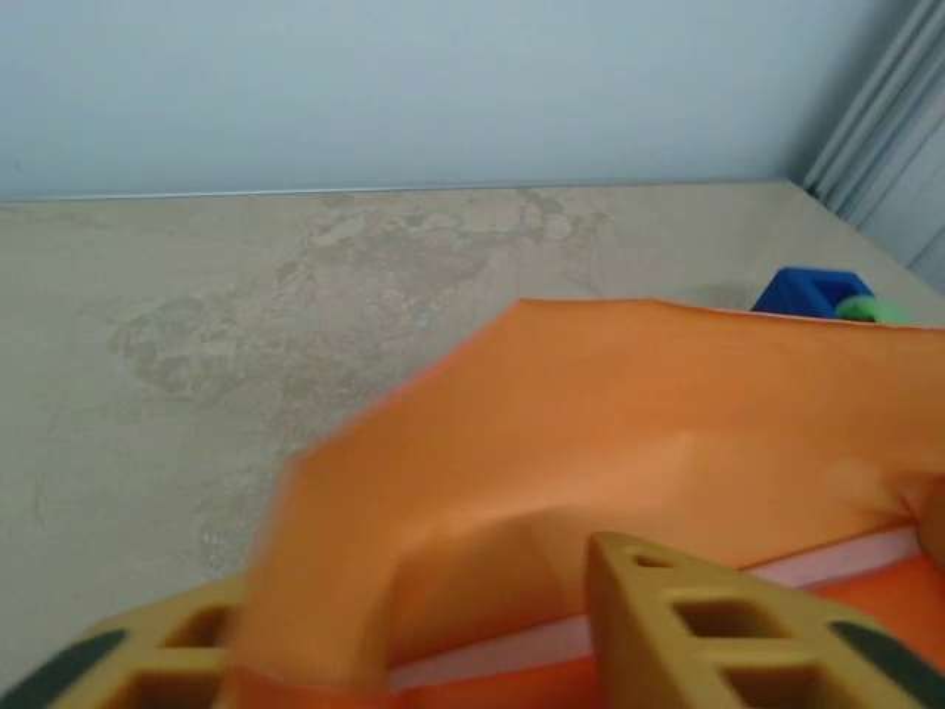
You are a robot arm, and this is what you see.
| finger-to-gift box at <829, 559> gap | 78 millimetres |
